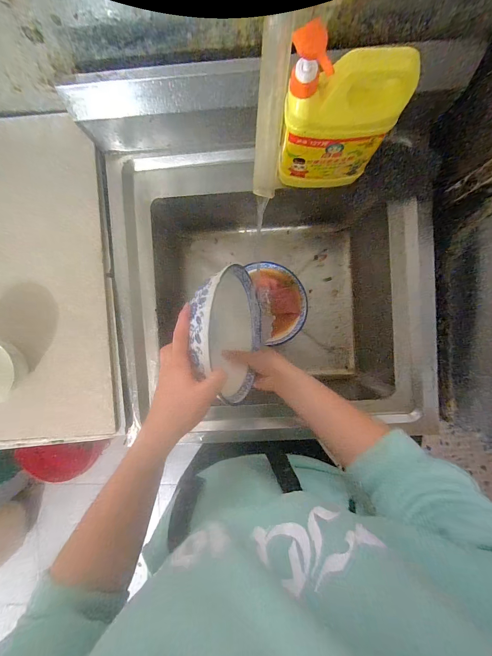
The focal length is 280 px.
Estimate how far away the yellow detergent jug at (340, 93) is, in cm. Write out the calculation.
Opposite edges: (317, 18), (317, 188)
Real size ~ 23.7 cm
Apparent size = 188 - 18 = 170 px
Distance from the camera = focal length * real size / apparent size = 280 * 23.7 / 170 = 39.0 cm
